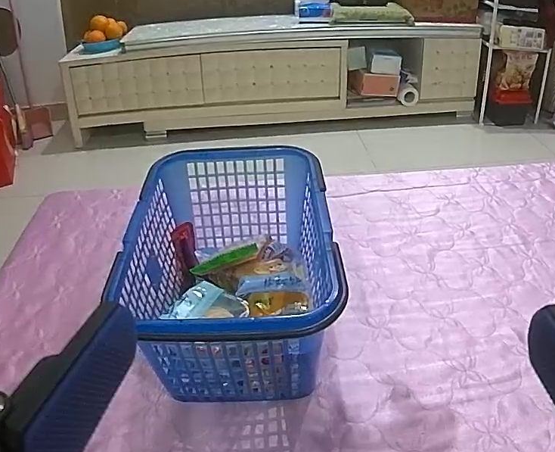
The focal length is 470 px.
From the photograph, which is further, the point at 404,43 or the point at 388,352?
the point at 404,43

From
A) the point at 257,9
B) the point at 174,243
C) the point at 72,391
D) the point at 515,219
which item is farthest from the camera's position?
the point at 257,9

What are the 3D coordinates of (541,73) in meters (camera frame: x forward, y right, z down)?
(1.722, 1.157, -0.650)

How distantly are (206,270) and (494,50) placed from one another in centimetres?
174.6

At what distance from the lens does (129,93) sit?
171.0cm

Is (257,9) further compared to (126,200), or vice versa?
(257,9)

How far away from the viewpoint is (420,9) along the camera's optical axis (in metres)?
1.666

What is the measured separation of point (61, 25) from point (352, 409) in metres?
2.083

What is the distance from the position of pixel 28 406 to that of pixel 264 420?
33.4 cm

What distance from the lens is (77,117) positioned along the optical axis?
174.9cm

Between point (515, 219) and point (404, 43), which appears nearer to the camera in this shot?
point (515, 219)

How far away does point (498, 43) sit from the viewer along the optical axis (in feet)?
5.377

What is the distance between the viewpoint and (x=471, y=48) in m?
1.700

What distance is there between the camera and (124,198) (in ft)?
2.219

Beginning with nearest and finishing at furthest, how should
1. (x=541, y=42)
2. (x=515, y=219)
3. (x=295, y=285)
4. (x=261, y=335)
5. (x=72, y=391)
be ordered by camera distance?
(x=72, y=391), (x=261, y=335), (x=295, y=285), (x=515, y=219), (x=541, y=42)

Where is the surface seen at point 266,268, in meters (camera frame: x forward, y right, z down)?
(0.454, -0.011, 0.041)

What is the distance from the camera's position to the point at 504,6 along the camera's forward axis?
61.14 inches

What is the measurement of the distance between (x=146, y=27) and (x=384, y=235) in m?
1.635

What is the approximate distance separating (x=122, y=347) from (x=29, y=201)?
162.7 centimetres

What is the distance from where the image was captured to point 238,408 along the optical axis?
1.277 feet

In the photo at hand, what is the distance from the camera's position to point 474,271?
0.516 metres

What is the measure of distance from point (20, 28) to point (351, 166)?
1.633 m

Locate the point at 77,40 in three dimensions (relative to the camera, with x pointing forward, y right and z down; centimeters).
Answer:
(191.7, -96.5, -83.2)
